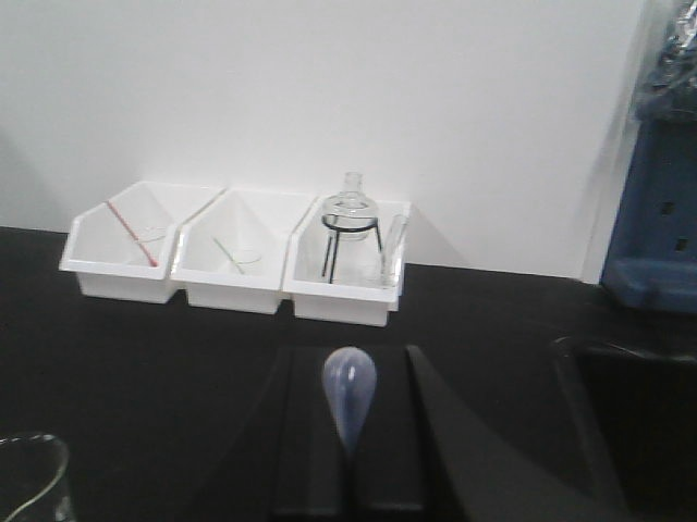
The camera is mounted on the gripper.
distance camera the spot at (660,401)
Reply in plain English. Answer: The distance from the camera to the spot at (660,401) is 62.0 cm.
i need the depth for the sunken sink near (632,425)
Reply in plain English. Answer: From the look of it, the sunken sink near (632,425) is 58.1 cm from the camera.
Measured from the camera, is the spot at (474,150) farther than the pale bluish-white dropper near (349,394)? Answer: yes
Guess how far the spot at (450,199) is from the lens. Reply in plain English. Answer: The camera sees the spot at (450,199) at a depth of 87.7 cm.
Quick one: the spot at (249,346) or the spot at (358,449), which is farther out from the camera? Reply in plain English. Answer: Of the spot at (358,449) and the spot at (249,346), the more remote from the camera is the spot at (249,346).
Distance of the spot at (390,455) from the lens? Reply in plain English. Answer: The spot at (390,455) has a depth from the camera of 8.6 cm.
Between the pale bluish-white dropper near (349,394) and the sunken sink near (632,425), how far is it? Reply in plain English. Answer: The sunken sink near (632,425) and the pale bluish-white dropper near (349,394) sit about 59.5 cm from each other.
